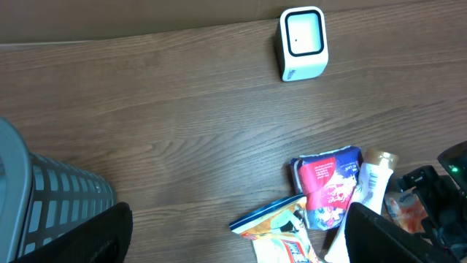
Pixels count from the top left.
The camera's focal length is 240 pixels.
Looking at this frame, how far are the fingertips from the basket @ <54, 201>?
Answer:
24.2 cm.
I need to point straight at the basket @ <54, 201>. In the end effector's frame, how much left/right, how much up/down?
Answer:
Left: 18.7 cm, then down: 10.0 cm.
